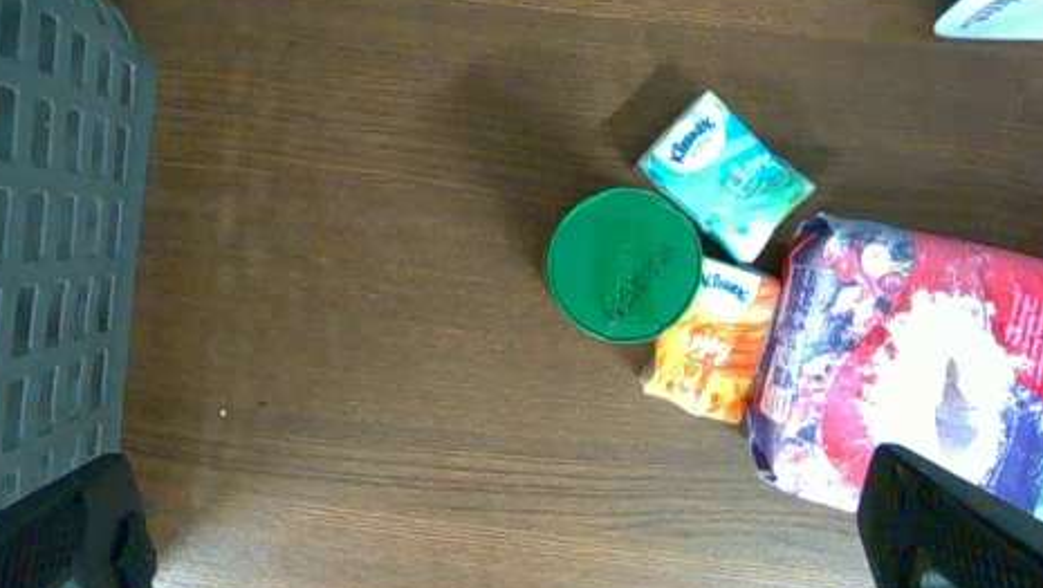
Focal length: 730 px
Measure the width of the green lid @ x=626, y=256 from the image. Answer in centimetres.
6.5 cm
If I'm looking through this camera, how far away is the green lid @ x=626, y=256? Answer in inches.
12.2 in
